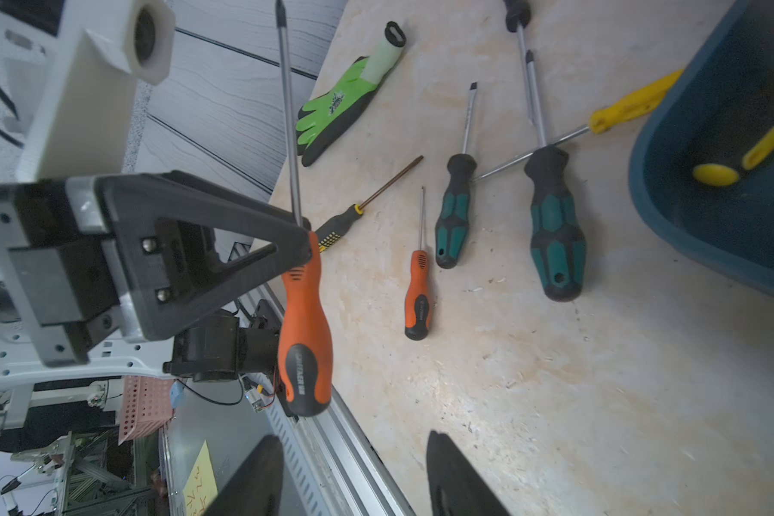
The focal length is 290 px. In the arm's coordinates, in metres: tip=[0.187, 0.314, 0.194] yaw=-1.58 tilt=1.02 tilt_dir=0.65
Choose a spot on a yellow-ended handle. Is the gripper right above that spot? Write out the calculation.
Yellow-ended handle: at (640, 102)
Where the gripper would land: (528, 398)
Offset right in the picture ~ 0.096 m
Offset up in the picture ~ 0.177 m
Picture right, in the arm's axes = (cos(yaw), sin(yaw)) = (cos(-1.58), sin(-1.58)) = (-0.009, -1.000)
Picture up, in the arm's axes = (-sin(yaw), cos(yaw)) = (1.000, -0.009)
Move = offset right * picture right + offset up * picture up = 0.096 * (-0.009, -1.000) + 0.177 * (1.000, -0.009) = (0.176, -0.098) m
Goal = tip + move = (0.187, 0.314) + (0.176, -0.098) = (0.363, 0.216) m
Distance to move = sqrt(0.176**2 + (-0.098)**2) = 0.201 m
Lined up (within 0.02 m)? 0.201 >= 0.02, so no
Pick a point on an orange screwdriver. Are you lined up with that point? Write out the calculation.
Orange screwdriver: at (305, 341)
Where the gripper would land: (528, 398)
Offset right in the picture ~ -0.059 m
Offset up in the picture ~ 0.032 m
Picture right, in the arm's axes = (cos(yaw), sin(yaw)) = (cos(-1.58), sin(-1.58)) = (-0.009, -1.000)
Picture up, in the arm's axes = (-sin(yaw), cos(yaw)) = (1.000, -0.009)
Move = offset right * picture right + offset up * picture up = -0.059 * (-0.009, -1.000) + 0.032 * (1.000, -0.009) = (0.033, 0.059) m
Goal = tip + move = (0.187, 0.314) + (0.033, 0.059) = (0.220, 0.373) m
Distance to move = sqrt(0.033**2 + 0.059**2) = 0.068 m
Lined up (within 0.02 m)? 0.068 >= 0.02, so no
